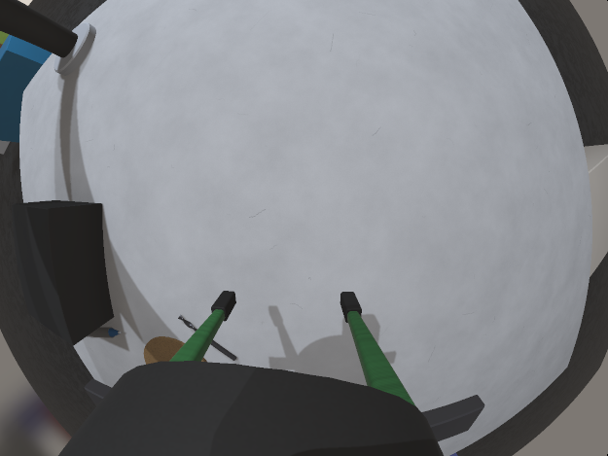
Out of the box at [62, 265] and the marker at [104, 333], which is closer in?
The box
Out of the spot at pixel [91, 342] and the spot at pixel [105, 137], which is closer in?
The spot at pixel [105, 137]
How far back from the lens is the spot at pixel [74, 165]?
Approximately 7.5 inches
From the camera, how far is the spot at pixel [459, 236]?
Approximately 7.9 inches
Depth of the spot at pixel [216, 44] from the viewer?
Approximately 6.9 inches
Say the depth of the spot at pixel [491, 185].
Approximately 7.6 inches
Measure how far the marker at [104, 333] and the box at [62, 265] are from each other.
Approximately 4.8 inches
